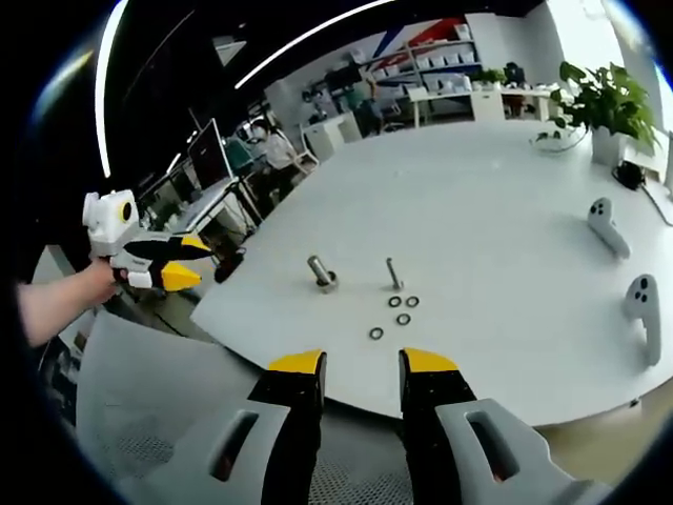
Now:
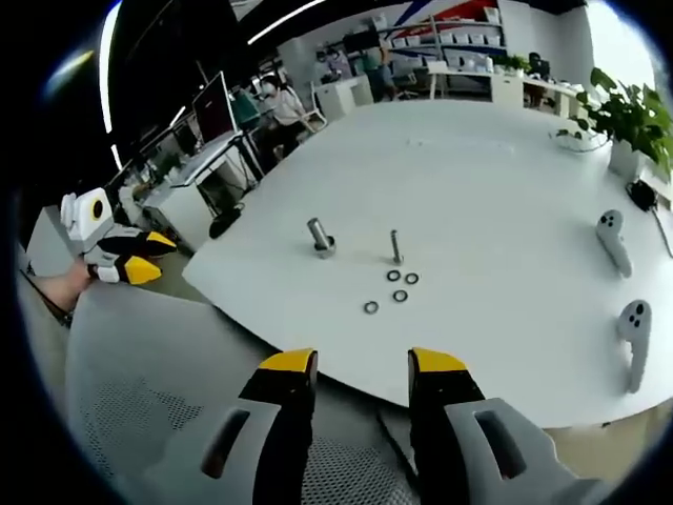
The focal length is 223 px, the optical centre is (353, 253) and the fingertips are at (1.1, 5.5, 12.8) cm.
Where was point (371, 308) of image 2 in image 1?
[376, 334]
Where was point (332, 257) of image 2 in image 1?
[335, 291]
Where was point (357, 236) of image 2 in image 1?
[356, 268]
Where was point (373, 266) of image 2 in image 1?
[374, 295]
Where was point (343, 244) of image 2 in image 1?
[344, 278]
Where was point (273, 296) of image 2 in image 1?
[281, 332]
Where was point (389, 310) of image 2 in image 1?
[394, 334]
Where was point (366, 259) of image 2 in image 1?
[367, 289]
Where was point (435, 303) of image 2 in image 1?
[438, 321]
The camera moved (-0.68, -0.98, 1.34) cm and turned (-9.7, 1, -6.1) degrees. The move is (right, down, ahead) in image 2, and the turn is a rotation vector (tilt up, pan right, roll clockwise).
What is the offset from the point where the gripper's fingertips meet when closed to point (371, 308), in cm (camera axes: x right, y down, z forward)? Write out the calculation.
In image 1: (376, 334)
Lens distortion: too large to triangulate
Depth ≈ 27.5 cm
Right of the camera = (x − centre x) × depth ÷ focal length = (371 − 353) × 27.5 ÷ 223 = 2.2 cm
Down from the camera = (y − centre y) × depth ÷ focal length = (308 − 253) × 27.5 ÷ 223 = 6.8 cm
Offset = (right, down, depth) − fingertips = (2.2, 6.8, 27.5) − (1.1, 5.5, 12.8) = (1.1, 1.3, 14.7) cm
Between the fingers? no
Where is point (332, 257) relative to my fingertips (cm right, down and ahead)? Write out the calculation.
In image 1: (335, 291)
Lens distortion: small
With the camera's turn undone = (335, 291) rotated by (9.7, -1, 6.1) degrees = (329, 251)
Disparity in y = 251 − 257 = -6 px, too small to triangulate
Depth ≈ 35.0 cm
Right of the camera = (x − centre x) × depth ÷ focal length = (332 − 353) × 35.0 ÷ 223 = -3.3 cm
Down from the camera = (y − centre y) × depth ÷ focal length = (257 − 253) × 35.0 ÷ 223 = 0.6 cm
Offset = (right, down, depth) − fingertips = (-3.3, 0.6, 35.0) − (1.1, 5.5, 12.8) = (-4.4, -4.9, 22.2) cm
Between the fingers? no
